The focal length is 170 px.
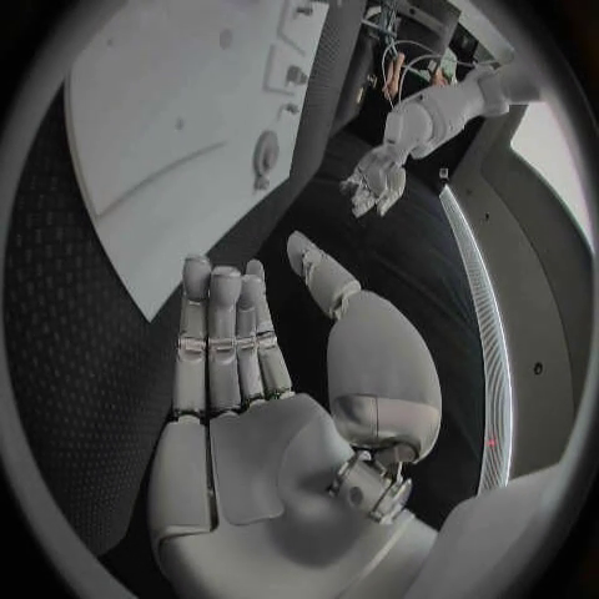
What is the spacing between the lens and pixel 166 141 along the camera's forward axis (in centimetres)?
9.9

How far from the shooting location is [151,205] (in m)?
0.116

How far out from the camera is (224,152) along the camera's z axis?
0.567 ft

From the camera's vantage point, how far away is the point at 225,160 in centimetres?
18.2

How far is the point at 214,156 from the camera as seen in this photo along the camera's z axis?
0.161 meters

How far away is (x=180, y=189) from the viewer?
13.3cm

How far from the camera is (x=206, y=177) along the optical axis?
16.8 centimetres

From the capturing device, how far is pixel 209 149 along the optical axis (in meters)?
0.148

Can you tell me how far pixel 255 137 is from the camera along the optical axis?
8.13 inches
